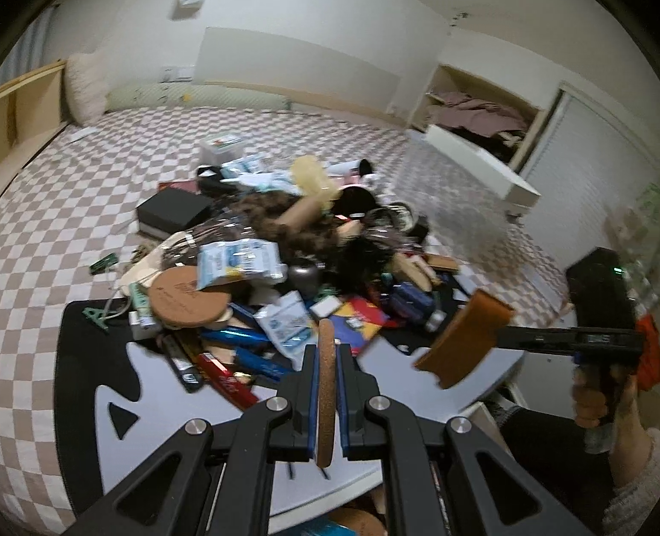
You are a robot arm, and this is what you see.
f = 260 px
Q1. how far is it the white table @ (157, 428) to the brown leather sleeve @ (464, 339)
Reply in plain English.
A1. The real-world distance between the white table @ (157, 428) and the brown leather sleeve @ (464, 339) is approximately 30.6 centimeters.

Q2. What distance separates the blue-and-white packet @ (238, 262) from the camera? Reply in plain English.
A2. The z-distance from the camera to the blue-and-white packet @ (238, 262) is 29.3 centimeters.

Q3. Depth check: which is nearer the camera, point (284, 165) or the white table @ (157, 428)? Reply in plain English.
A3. Between point (284, 165) and the white table @ (157, 428), the lens is nearest to the white table @ (157, 428).

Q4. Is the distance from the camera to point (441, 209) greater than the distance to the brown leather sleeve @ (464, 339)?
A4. yep

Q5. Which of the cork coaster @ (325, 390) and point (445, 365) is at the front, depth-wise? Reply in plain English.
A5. Between the cork coaster @ (325, 390) and point (445, 365), the lens is nearest to the cork coaster @ (325, 390).

